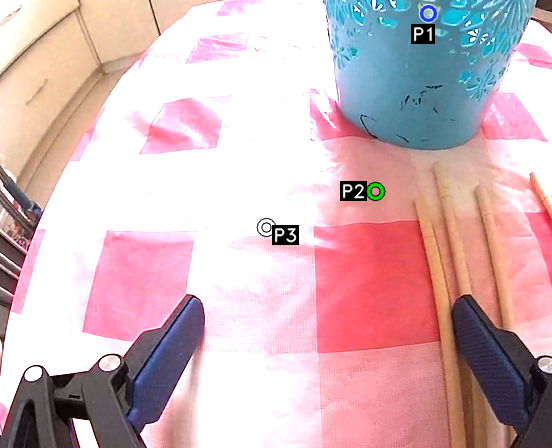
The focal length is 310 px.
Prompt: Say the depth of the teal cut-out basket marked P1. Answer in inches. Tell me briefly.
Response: Roughly 3.5 inches from the viewpoint.

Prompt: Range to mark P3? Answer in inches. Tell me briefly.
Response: Roughly 5.6 inches.

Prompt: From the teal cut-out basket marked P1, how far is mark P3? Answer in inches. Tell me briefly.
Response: Estimated: 4.5 inches.

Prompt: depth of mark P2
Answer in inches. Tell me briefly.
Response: Roughly 5.6 inches from the viewpoint.

